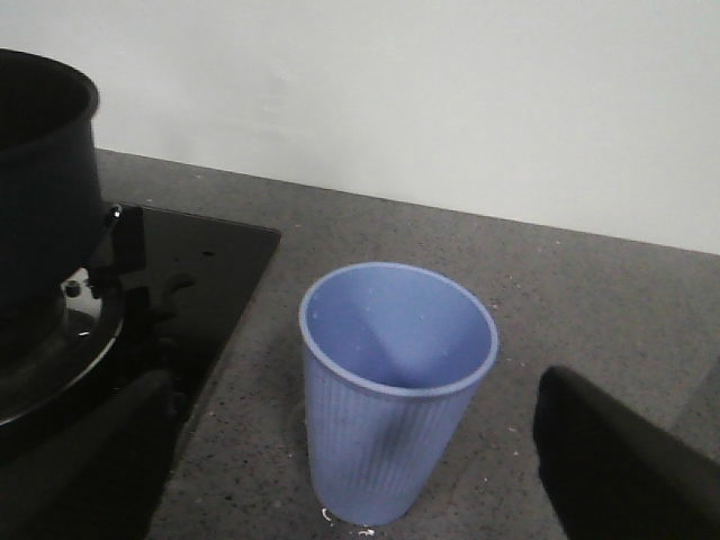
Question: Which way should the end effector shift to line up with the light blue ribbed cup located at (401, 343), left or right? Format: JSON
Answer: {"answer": "right"}

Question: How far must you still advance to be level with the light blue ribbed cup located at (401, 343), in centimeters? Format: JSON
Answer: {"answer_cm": 14.3}

